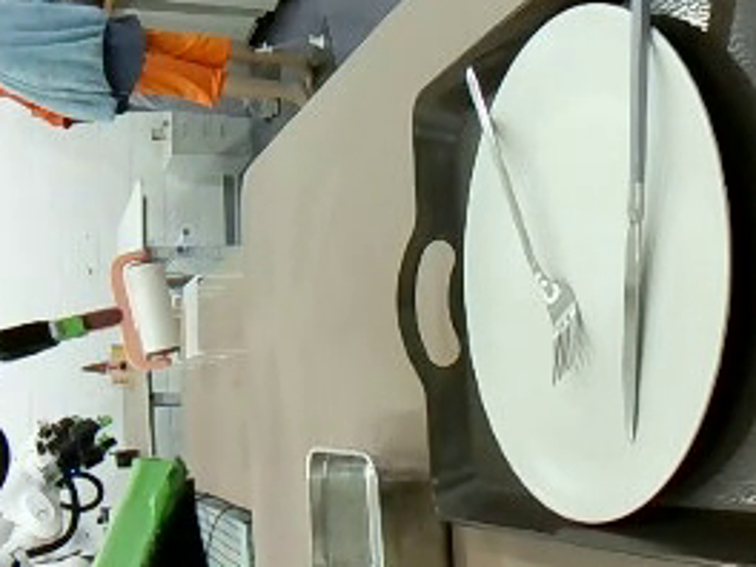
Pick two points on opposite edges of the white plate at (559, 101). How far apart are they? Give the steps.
True span: about 25.5 cm
Edges: (595, 7), (595, 522)
Span in the image = 522 - 7 = 515 px
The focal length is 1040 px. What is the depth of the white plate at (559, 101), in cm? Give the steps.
Distance from the camera = focal length * true span / span in the image = 1040 * 25.5 / 515 = 51.5 cm
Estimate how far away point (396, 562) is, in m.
0.671
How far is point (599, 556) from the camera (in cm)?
53.0
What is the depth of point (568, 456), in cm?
52.8
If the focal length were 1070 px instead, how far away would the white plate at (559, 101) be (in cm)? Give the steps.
Distance from the camera = focal length * true span / span in the image = 1070 * 25.5 / 515 = 53.0 cm
